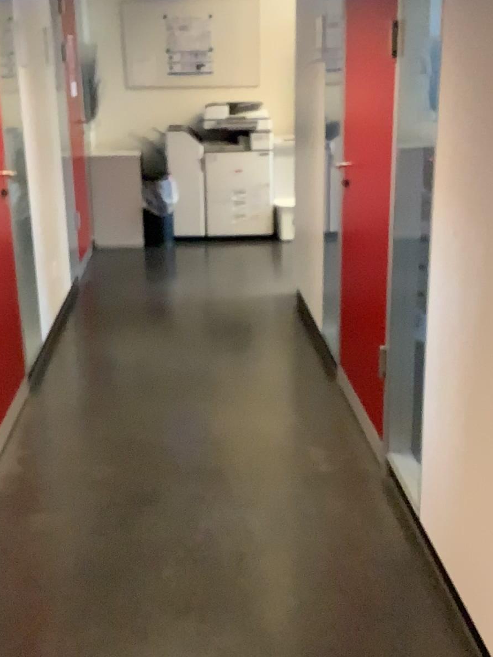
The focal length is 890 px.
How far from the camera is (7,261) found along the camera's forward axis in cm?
376

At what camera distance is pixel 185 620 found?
251cm

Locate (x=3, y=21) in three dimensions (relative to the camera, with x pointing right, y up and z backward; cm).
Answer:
(-108, 136, -389)

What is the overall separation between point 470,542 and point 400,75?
5.24 ft

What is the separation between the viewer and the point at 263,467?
3.44 metres

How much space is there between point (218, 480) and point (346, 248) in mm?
1078

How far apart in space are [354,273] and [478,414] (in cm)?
142

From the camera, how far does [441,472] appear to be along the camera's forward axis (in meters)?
2.60

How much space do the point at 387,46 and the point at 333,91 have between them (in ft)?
4.97

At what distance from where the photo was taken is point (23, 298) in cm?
411

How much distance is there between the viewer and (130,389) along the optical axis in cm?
423

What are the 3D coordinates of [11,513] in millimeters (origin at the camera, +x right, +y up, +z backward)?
(-820, -645, -3101)

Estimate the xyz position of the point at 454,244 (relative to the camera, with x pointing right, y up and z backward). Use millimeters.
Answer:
(562, 227, -2415)

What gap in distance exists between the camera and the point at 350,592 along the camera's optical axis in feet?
8.65

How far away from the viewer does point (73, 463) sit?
11.4 feet

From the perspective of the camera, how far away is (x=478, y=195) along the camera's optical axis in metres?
2.20
